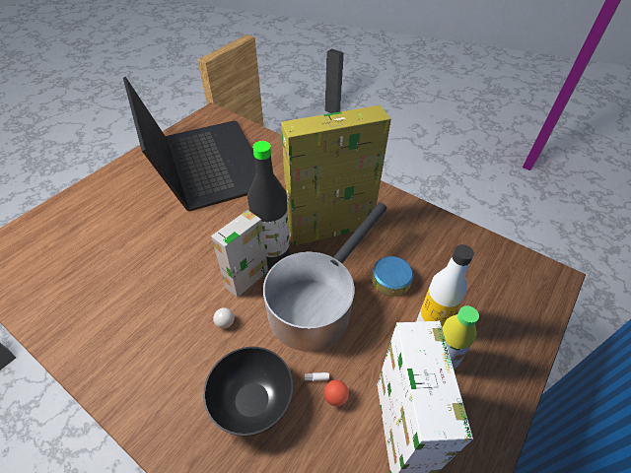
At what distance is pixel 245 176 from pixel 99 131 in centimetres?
190.3

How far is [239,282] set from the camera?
0.833 meters

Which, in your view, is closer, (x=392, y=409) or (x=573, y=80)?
(x=392, y=409)

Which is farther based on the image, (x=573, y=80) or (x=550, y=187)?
(x=550, y=187)

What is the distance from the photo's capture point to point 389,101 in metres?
2.793

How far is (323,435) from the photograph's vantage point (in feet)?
2.251

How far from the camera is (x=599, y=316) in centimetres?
171.2

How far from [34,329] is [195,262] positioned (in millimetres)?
331

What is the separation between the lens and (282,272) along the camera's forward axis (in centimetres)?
83.2

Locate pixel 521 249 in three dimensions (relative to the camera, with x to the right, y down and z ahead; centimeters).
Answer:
(47.7, 3.1, 95.3)

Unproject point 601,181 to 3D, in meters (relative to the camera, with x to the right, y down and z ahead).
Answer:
(1.582, -0.302, 2.270)

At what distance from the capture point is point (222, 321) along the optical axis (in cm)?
78.6

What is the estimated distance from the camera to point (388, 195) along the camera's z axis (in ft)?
3.506

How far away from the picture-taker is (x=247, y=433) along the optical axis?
25.89 inches

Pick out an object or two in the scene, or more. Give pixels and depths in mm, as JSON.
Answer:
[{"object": "bottle", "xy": [269, 205], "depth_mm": 769}, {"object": "bowl", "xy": [247, 391], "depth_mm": 728}, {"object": "box", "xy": [241, 252], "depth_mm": 783}, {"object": "laptop", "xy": [196, 158], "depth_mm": 1141}]

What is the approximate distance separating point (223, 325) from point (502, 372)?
20.84 inches

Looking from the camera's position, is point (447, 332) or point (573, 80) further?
point (573, 80)

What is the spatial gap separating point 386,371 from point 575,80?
6.307ft
